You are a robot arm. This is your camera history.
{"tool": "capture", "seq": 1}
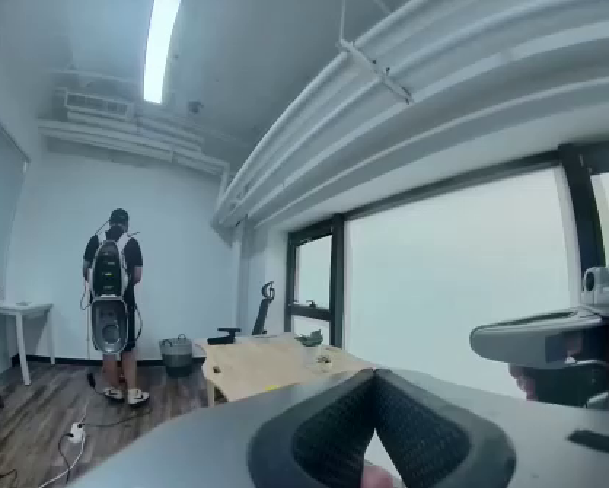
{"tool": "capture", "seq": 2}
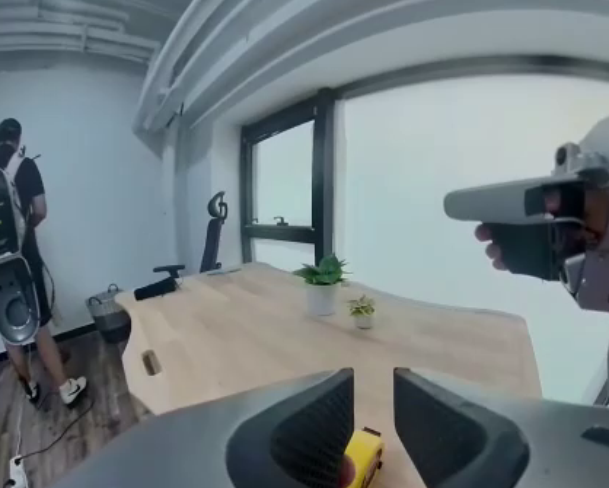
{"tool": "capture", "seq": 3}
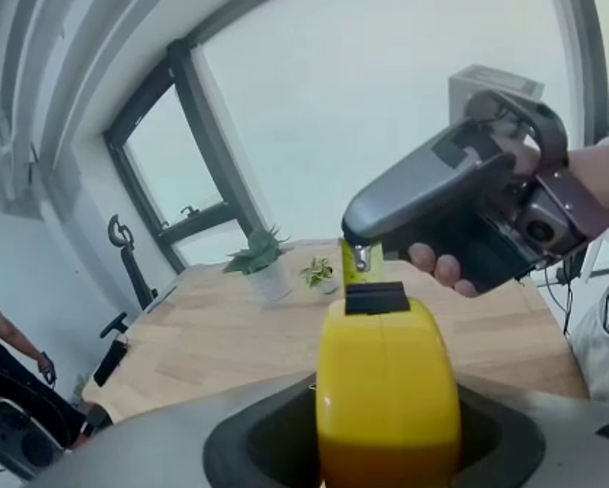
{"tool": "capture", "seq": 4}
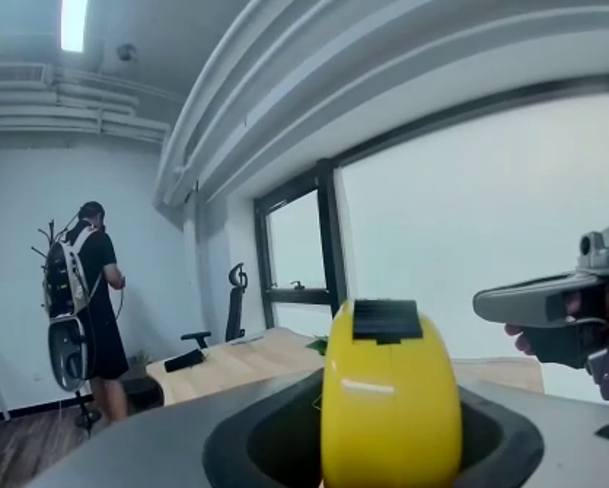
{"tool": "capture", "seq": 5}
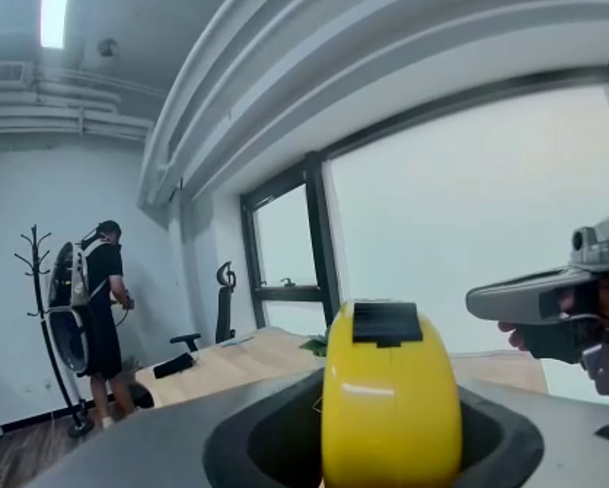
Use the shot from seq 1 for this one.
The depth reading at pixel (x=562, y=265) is 0.5 m.
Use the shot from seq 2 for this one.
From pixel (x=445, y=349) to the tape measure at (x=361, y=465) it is 0.4 m.
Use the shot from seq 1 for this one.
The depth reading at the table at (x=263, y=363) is 1.1 m.
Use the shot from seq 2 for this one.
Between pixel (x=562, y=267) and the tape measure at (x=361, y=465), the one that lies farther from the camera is the tape measure at (x=361, y=465).
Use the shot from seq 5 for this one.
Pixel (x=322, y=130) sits 1.2 m from the camera.
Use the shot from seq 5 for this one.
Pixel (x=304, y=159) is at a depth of 1.5 m.
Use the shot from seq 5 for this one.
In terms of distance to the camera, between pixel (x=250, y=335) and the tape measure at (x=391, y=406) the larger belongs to pixel (x=250, y=335).
